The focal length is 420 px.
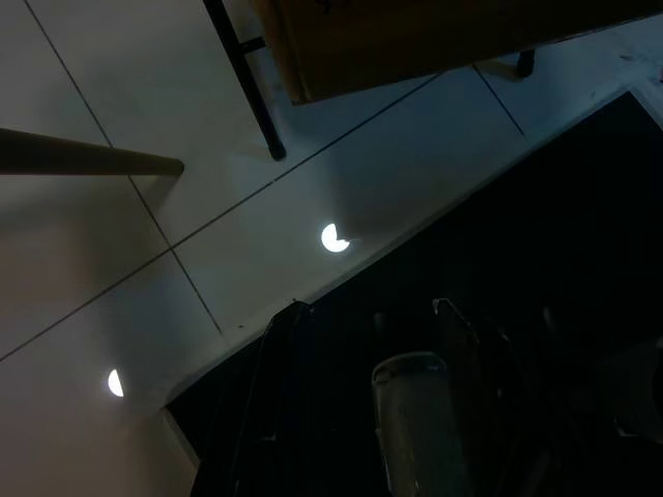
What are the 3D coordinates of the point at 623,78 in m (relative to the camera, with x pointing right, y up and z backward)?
(0.471, 0.285, -0.683)

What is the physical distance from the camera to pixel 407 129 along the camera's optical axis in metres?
0.701

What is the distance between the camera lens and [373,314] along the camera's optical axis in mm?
696

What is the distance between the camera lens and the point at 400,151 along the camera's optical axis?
70.0 centimetres

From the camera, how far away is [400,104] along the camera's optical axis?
0.703m

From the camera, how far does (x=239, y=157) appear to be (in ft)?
2.369

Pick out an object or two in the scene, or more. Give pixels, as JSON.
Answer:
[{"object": "white tiled floor", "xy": [93, 269]}, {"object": "dark mat", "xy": [539, 269]}]

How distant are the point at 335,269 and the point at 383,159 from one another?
201mm

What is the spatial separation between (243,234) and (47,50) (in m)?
0.509

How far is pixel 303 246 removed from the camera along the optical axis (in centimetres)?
71.6

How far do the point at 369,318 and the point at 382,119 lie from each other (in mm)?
333

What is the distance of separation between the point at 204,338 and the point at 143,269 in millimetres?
161

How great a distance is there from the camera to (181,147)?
0.728 metres

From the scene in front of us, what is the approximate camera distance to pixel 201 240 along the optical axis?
734 mm

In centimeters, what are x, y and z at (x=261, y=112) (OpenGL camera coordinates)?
(-10.9, 20.7, -62.2)
